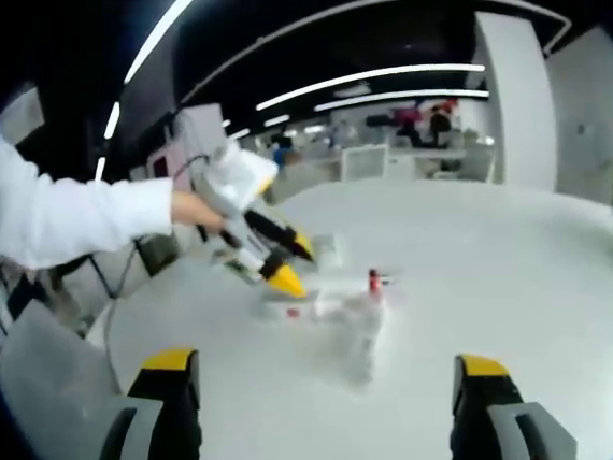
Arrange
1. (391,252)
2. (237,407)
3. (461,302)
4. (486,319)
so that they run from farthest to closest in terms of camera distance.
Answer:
(391,252) → (461,302) → (486,319) → (237,407)

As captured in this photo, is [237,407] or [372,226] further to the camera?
[372,226]

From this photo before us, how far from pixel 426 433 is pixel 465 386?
0.13 meters

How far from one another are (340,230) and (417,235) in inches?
7.42

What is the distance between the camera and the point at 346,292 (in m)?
0.29

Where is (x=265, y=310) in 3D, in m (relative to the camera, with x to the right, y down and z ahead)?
(-0.064, 0.121, 0.329)

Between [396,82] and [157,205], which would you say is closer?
[157,205]

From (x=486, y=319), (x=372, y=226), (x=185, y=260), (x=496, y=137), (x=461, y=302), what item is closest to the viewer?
(x=486, y=319)

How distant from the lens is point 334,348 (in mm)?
234

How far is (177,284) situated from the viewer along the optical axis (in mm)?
470

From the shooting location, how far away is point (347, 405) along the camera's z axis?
0.16 meters

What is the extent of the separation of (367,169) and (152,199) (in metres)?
1.85

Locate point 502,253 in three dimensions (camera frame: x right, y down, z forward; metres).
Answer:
(0.364, 0.034, 0.309)

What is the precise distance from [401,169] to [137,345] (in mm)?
2466

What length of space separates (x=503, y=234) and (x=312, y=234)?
0.46m

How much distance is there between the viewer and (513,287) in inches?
8.94

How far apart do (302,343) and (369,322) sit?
0.09 m

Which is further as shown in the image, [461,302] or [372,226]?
[372,226]

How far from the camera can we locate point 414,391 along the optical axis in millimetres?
155

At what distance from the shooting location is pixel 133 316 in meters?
0.37

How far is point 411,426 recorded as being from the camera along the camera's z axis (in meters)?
0.12

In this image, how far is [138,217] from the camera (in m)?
0.22

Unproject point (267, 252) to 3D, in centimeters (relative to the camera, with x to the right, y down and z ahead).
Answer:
(-4.8, 2.6, 27.5)
